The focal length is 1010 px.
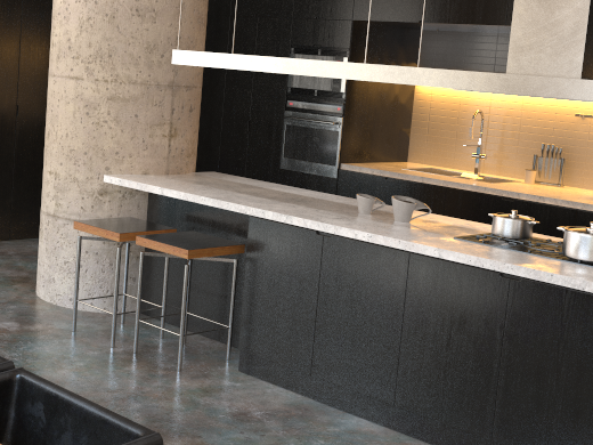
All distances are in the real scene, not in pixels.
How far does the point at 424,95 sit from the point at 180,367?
452 centimetres

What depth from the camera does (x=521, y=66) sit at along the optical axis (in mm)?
4823

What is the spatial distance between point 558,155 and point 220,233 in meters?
3.50

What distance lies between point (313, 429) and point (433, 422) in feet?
1.91

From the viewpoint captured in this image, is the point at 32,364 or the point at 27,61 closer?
the point at 32,364

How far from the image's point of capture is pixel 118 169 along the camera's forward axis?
6.63 metres

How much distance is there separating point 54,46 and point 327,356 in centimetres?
298

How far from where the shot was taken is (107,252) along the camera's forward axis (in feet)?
22.0

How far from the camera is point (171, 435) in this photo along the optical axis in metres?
4.73

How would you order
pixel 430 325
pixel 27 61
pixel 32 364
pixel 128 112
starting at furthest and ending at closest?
pixel 27 61, pixel 128 112, pixel 32 364, pixel 430 325

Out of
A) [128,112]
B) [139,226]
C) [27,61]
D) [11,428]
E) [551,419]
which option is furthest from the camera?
[27,61]

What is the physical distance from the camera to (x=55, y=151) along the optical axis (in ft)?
22.2

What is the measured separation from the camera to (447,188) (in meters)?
8.03

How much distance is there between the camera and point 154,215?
22.0 feet

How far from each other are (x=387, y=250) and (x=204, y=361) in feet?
4.87

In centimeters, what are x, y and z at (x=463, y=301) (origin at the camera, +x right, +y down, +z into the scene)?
(77, 37, 477)

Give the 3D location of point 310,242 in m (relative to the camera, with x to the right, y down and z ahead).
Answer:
(0.07, 0.10, 5.37)

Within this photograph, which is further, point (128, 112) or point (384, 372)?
point (128, 112)

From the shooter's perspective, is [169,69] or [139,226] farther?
[169,69]

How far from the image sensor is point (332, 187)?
8.80 m

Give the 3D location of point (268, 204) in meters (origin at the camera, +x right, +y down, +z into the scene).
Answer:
(-0.16, -0.10, 5.80)

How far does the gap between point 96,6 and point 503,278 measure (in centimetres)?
334

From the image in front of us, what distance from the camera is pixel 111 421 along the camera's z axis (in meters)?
2.82
